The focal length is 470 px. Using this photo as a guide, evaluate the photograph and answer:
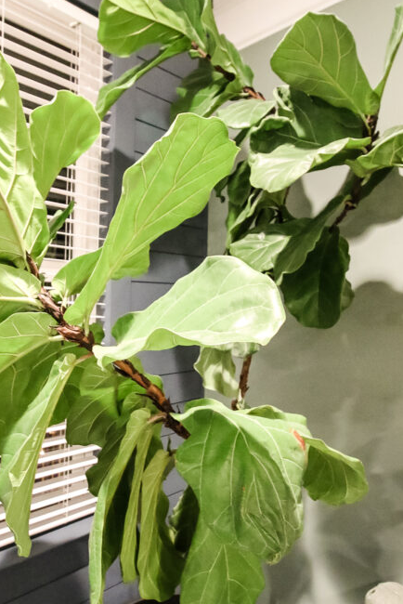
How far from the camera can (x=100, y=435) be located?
86cm

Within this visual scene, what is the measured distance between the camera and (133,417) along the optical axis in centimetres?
79

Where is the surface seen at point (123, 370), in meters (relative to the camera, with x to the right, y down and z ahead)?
(-0.14, 0.12, 0.80)

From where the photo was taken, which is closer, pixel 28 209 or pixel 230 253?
pixel 28 209

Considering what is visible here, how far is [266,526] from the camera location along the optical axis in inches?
23.9

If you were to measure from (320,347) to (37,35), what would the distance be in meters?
1.29

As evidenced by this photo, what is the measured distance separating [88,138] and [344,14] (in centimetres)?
112

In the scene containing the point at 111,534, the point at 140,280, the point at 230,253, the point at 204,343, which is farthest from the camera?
the point at 140,280

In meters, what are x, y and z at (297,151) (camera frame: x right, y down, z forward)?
(0.18, -0.29, 0.93)

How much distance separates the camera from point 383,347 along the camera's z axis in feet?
4.40

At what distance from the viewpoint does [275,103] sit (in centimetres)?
108

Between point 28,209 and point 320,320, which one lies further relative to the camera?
point 320,320

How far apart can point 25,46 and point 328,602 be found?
1898 mm

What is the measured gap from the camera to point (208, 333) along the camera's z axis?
0.51 metres

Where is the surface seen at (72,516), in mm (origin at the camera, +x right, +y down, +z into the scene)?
(-384, 633, 1372)

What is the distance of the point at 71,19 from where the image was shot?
1360mm

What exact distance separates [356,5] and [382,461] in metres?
1.30

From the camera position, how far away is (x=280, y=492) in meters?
0.60

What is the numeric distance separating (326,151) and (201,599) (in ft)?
2.68

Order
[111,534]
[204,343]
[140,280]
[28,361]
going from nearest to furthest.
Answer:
[204,343] < [28,361] < [111,534] < [140,280]

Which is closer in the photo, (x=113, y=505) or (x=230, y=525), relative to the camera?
(x=230, y=525)

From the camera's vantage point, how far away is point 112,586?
4.87ft

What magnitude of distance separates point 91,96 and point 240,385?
1019 mm
